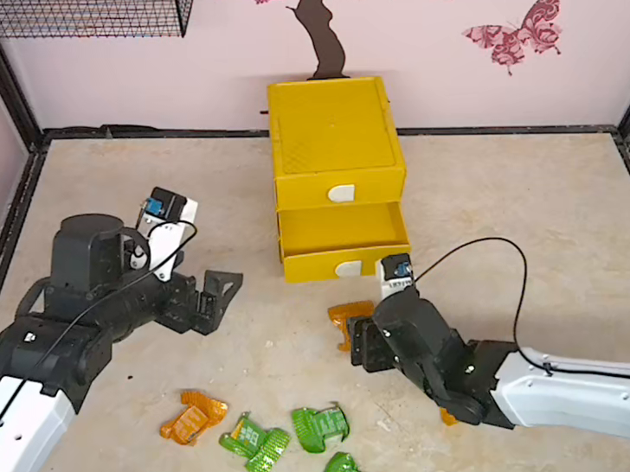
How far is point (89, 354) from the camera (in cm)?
52.9
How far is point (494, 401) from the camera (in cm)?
61.8
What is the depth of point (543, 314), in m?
0.988
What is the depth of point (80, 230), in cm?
56.8
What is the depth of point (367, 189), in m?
0.897
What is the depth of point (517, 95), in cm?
120.5
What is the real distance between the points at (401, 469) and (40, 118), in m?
0.934
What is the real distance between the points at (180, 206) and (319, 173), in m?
0.268
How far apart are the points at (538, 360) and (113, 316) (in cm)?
40.9
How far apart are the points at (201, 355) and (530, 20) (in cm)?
79.8
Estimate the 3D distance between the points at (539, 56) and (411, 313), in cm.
69.9
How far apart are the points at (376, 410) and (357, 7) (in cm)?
65.7
